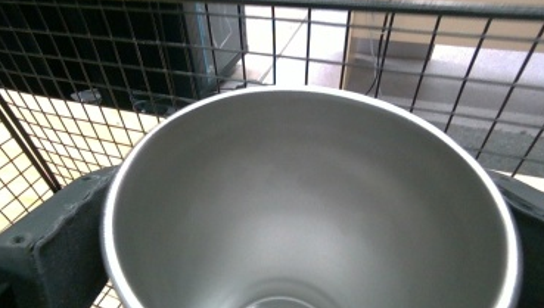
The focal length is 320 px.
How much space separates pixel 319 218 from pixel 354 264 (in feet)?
0.07

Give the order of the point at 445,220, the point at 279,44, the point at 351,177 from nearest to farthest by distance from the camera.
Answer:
1. the point at 445,220
2. the point at 351,177
3. the point at 279,44

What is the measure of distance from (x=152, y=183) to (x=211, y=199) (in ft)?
0.10

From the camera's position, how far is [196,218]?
9.4 centimetres

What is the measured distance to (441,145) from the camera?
0.08 metres

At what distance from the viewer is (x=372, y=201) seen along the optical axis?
109mm

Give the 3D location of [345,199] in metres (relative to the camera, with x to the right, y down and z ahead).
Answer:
(0.027, 0.016, 0.116)

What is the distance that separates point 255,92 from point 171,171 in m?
0.03

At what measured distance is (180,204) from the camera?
0.09 metres

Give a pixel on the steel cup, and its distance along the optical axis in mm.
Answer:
[304,214], 125 mm

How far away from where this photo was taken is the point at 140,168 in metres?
0.07

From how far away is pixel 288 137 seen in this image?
10.1 centimetres

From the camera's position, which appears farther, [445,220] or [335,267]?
[335,267]

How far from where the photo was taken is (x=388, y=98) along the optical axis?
1600 mm

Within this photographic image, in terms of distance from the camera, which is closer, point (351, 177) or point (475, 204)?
point (475, 204)

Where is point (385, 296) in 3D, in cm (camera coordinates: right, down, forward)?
(3.7, 4.7, 10.5)

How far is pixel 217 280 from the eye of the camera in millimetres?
106

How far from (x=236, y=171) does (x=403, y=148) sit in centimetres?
5.5
